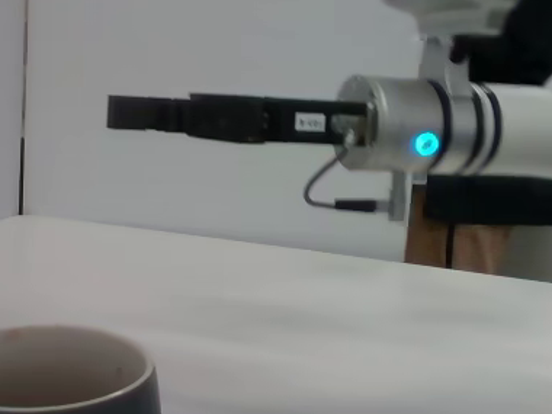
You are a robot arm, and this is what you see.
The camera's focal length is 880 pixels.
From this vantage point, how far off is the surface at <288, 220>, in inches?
about 33.5 in
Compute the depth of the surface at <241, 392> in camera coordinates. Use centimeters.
about 51.9 cm
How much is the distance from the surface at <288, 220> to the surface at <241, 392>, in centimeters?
about 34.8 cm
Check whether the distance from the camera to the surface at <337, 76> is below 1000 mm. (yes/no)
yes
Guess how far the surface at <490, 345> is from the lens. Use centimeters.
about 63.4 cm
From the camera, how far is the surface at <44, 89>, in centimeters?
about 88.4 cm
